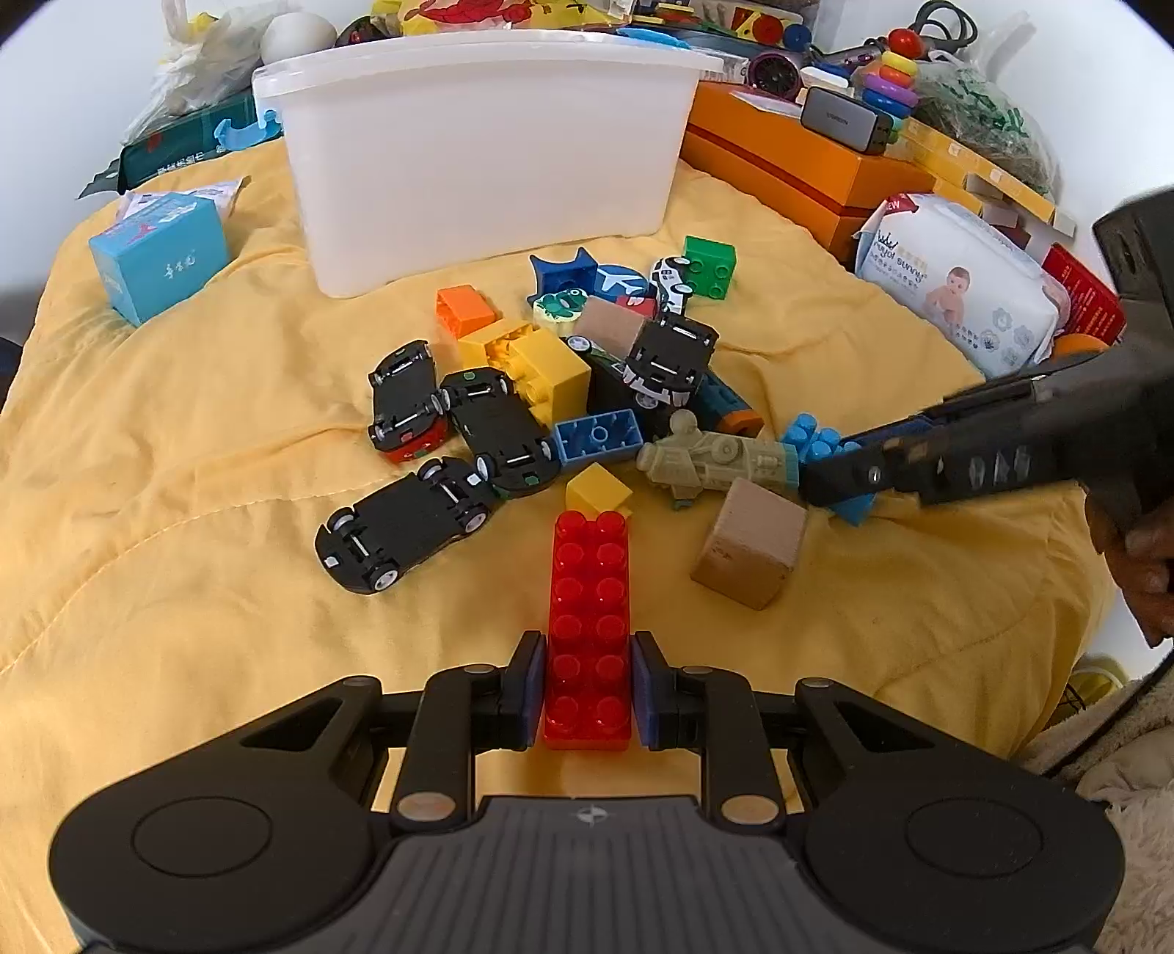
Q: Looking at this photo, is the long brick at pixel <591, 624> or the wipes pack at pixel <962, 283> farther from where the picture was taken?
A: The wipes pack.
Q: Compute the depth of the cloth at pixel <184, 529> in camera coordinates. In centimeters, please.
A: About 16.7cm.
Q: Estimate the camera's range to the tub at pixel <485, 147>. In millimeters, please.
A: About 231mm.
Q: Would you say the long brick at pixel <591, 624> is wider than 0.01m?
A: Yes.
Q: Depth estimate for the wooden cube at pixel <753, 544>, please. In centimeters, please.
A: About 16.6cm.
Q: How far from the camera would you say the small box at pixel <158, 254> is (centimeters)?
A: About 22.6cm.
